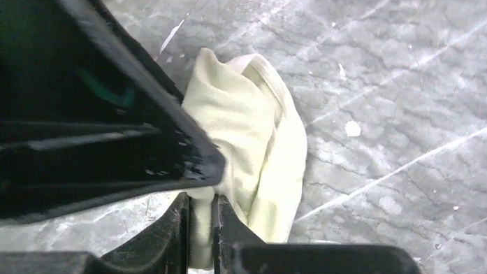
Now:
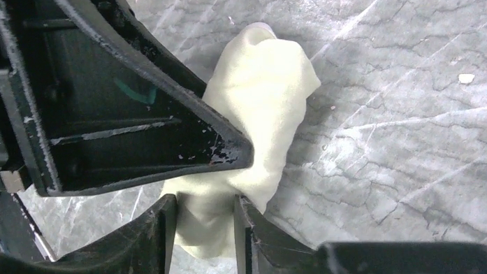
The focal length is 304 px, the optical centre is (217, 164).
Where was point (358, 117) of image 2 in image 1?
[484, 226]
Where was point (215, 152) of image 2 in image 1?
moved
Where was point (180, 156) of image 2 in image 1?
moved
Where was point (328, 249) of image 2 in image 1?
on the gripper
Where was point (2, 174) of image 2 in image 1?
moved
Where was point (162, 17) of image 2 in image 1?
[239, 30]
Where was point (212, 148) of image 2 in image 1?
moved
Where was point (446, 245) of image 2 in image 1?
on the gripper
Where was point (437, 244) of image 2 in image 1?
on the gripper
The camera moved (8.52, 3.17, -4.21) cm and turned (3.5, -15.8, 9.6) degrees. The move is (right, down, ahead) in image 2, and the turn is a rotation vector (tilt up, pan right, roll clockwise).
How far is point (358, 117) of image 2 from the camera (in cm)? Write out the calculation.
In image 1: (484, 226)
Lens distortion: small
Without the rotation = (484, 226) rotated by (-3.5, 15.8, -9.6) degrees = (705, 201)
Parallax in x = 705 − 358 = 347 px
Pixels from centre = 705 − 217 = 488 px
Depth = (focal length × move right − pixels from centre × move ahead) ÷ parallax = (304 × 8.52 − 488 × (-4.21)) ÷ 347 = (2590.08 − (-2054.48)) ÷ 347 = 4644.56 ÷ 347 = 13.4 cm
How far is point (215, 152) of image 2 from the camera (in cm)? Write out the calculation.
In image 1: it moved, so can't triangulate
Depth ≈ 12.9 cm
